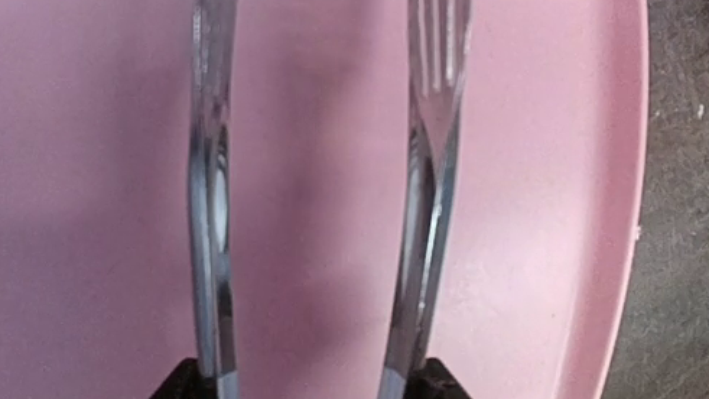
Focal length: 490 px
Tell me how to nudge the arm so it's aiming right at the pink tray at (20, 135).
Left by 75mm, then up by 40mm.
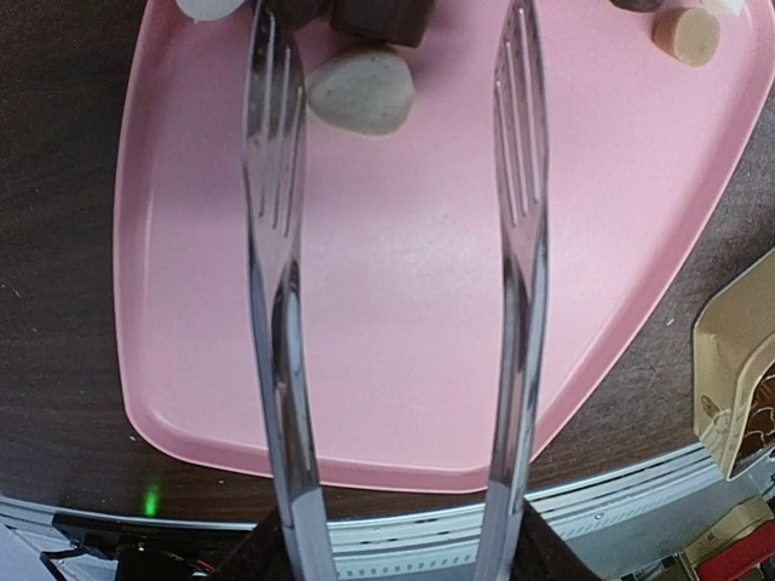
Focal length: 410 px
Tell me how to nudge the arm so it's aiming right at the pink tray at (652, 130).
Right by 98mm, then up by 95mm.
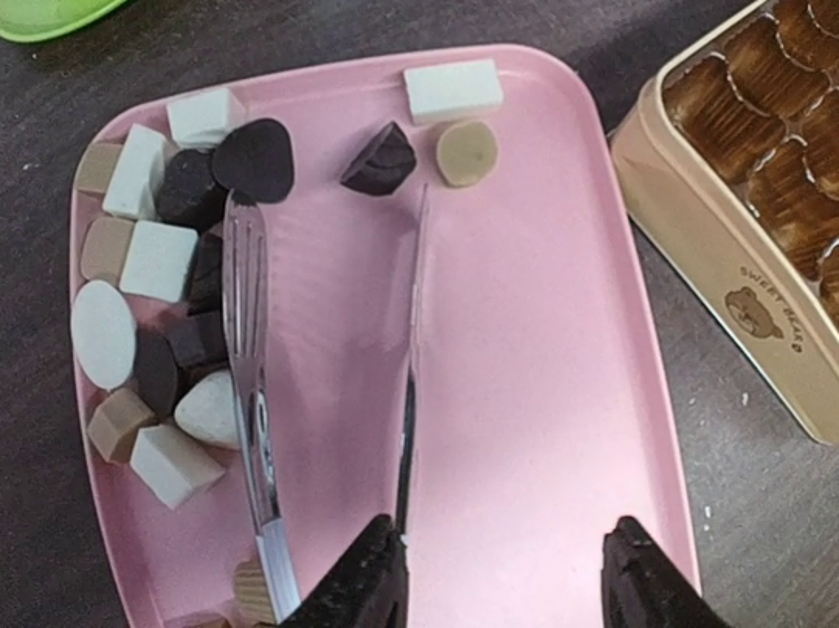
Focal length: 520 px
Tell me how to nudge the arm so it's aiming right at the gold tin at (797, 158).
Right by 112mm, then up by 54mm.
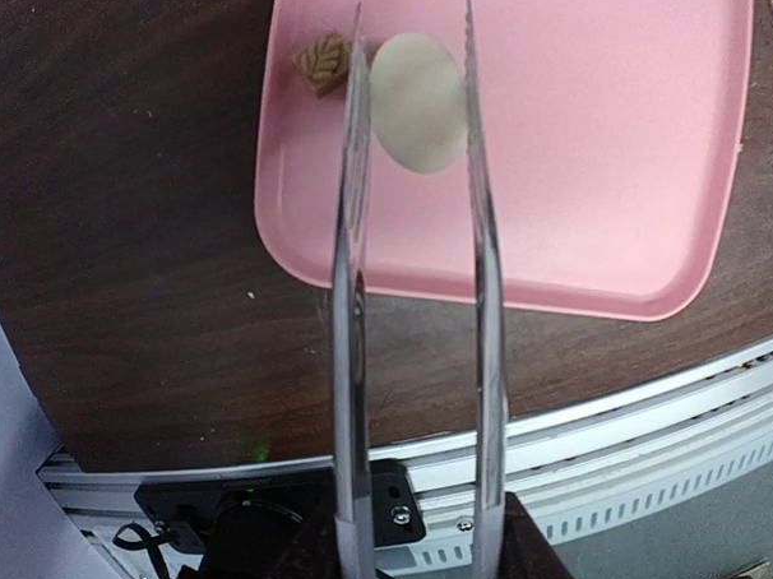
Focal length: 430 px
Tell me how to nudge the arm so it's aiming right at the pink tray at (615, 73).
Right by 88mm, then up by 109mm.
